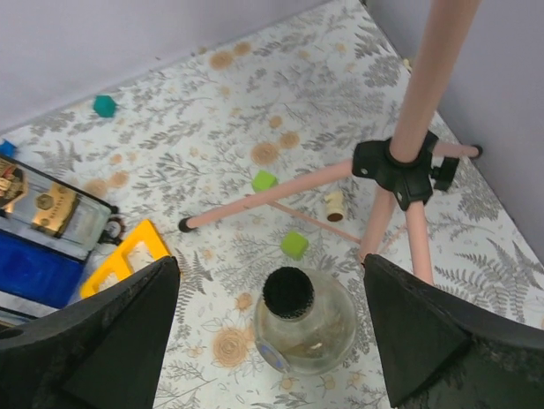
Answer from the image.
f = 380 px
From the image, the width of the black cap seen at (288,286) is estimated at 2.8 centimetres.
